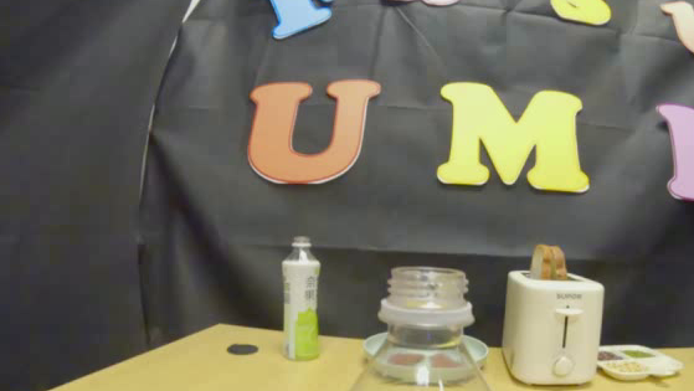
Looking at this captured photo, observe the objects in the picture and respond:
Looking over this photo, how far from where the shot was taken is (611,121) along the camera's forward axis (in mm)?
789

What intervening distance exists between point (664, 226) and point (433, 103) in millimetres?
619

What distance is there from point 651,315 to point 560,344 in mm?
460

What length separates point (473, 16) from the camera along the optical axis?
929 millimetres

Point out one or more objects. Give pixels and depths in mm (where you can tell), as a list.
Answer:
- plate (478, 355)
- small green-and-white bottle (301, 301): 553 mm
- small sectioned dish (636, 363): 439 mm
- white toaster (553, 327): 429 mm

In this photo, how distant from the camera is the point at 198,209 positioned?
2.699ft

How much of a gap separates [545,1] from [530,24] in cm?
13.3

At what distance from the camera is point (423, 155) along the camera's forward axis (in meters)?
0.84

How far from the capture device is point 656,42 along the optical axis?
2.691 ft

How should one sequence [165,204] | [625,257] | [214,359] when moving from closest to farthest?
[214,359] < [625,257] < [165,204]

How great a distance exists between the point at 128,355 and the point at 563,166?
3.431 feet

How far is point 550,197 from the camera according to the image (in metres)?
0.77

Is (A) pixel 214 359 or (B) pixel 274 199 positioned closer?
(A) pixel 214 359

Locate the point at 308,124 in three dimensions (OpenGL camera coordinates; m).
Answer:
(-0.091, 0.185, -0.893)

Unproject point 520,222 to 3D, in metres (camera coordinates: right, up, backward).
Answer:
(0.352, -0.056, -0.762)

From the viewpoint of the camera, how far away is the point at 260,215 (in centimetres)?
83.3

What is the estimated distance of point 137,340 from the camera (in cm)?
72.7

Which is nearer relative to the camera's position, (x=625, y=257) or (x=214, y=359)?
(x=214, y=359)
